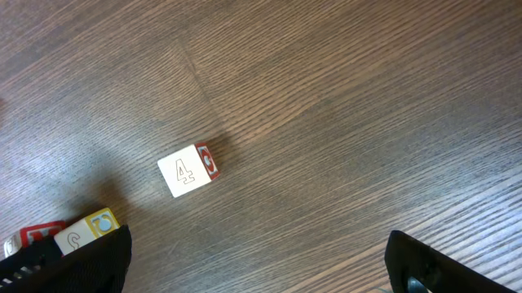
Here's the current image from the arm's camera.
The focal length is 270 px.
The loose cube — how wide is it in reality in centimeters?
3.7
